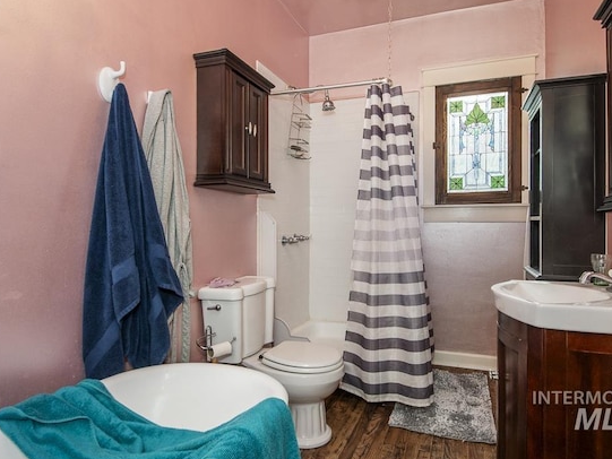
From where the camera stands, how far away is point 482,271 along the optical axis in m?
2.96

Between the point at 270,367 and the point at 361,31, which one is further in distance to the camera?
the point at 361,31

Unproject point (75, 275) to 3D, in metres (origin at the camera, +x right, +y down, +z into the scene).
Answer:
(-0.80, 0.16, 1.40)

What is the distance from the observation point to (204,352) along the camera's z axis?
205 cm

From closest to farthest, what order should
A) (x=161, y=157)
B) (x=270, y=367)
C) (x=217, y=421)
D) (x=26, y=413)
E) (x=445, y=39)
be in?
(x=26, y=413), (x=217, y=421), (x=161, y=157), (x=270, y=367), (x=445, y=39)

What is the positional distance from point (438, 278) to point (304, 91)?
1.78m

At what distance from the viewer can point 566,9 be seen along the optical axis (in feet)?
7.41

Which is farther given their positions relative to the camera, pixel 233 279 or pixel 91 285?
pixel 233 279

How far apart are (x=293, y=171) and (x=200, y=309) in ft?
4.93

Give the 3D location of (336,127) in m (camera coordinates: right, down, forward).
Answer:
(0.27, -0.89, 3.35)

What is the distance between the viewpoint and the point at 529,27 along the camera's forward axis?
283 cm

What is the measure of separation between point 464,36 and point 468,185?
119cm

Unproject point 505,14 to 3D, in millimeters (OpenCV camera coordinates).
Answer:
(1538, -1663, 2896)

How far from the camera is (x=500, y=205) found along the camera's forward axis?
2870mm

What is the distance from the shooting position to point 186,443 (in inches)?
38.6

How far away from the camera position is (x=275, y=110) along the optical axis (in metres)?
2.83

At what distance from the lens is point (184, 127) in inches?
76.2

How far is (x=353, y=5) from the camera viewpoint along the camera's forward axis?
2.99m

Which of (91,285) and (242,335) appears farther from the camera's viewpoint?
(242,335)

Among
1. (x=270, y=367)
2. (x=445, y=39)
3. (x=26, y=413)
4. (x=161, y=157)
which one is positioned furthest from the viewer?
(x=445, y=39)

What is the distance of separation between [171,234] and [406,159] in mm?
1457

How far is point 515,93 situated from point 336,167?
1.50 meters

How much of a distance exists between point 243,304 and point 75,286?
767mm
